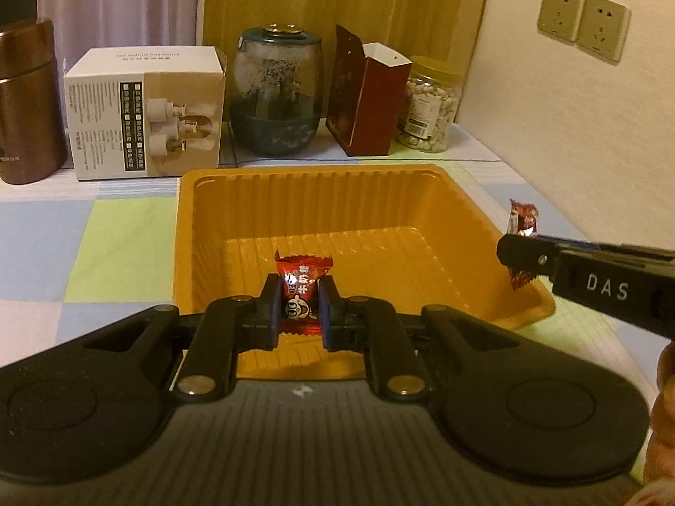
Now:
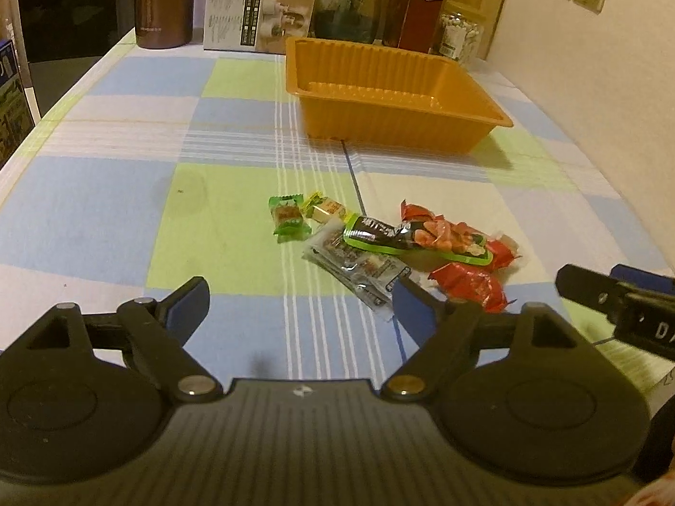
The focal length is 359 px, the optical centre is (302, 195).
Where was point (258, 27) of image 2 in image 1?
[145, 142]
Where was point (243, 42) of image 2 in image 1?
[129, 167]
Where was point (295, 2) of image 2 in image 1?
[195, 98]
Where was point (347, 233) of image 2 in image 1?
out of view
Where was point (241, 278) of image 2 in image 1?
out of view
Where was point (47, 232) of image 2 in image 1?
out of view
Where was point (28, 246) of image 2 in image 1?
out of view
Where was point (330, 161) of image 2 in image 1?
hidden
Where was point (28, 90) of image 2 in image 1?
out of view
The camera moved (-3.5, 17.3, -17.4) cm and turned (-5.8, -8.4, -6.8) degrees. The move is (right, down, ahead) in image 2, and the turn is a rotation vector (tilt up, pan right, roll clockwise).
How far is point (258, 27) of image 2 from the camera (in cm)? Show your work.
In image 1: (145, 142)
Lens distortion: too large to triangulate
Depth ≈ 56.7 cm
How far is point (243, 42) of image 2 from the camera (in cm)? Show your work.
In image 1: (129, 167)
Lens distortion: too large to triangulate
Depth ≈ 58.4 cm
